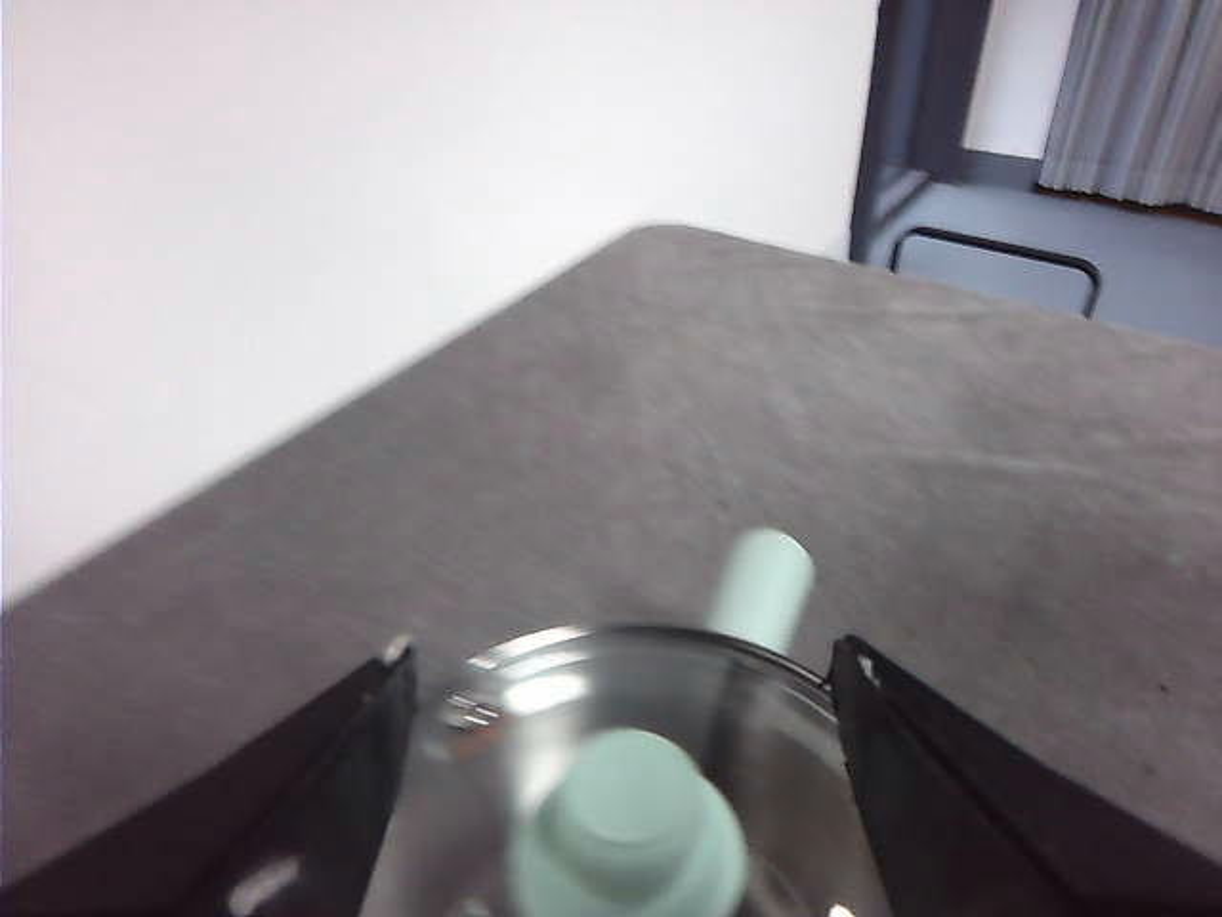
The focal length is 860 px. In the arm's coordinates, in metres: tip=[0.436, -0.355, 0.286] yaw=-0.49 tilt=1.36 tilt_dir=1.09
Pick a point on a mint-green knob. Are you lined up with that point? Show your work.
Mint-green knob: pixel (629, 841)
Spot straight below the gripper: below the picture
Offset right in the picture ≈ -0.005 m
Offset up in the picture ≈ 0.016 m
Picture right, in the arm's axes = (cos(yaw), sin(yaw)) = (cos(-0.49), sin(-0.49)) = (0.882, -0.471)
Picture up, in the arm's axes = (-sin(yaw), cos(yaw)) = (0.471, 0.882)
Move = offset right · picture right + offset up · picture up = -0.005 · (0.882, -0.471) + 0.016 · (0.471, 0.882) = (0.003, 0.016) m
Goal = tip + move = (0.436, -0.355) + (0.003, 0.016) = (0.439, -0.339) m
Length of the move = √(0.003² + 0.016²) = 0.016 m
Lined up (within 0.02 m)? 0.016 < 0.02, so yes
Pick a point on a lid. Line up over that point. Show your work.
Lid: pixel (631, 767)
Spot straight below the gripper: below the picture
Offset right in the picture ≈ -0.004 m
Offset up in the picture ≈ 0.032 m
Picture right, in the arm's axes = (cos(yaw), sin(yaw)) = (cos(-0.49), sin(-0.49)) = (0.882, -0.471)
Picture up, in the arm's axes = (-sin(yaw), cos(yaw)) = (0.471, 0.882)
Move = offset right · picture right + offset up · picture up = -0.004 · (0.882, -0.471) + 0.032 · (0.471, 0.882) = (0.012, 0.030) m
Goal = tip + move = (0.436, -0.355) + (0.012, 0.030) = (0.448, -0.325) m
Length of the move = √(0.012² + 0.030²) = 0.032 m
Lined up to begin with (within 0.02 m)? 0.032 ≥ 0.02, so no
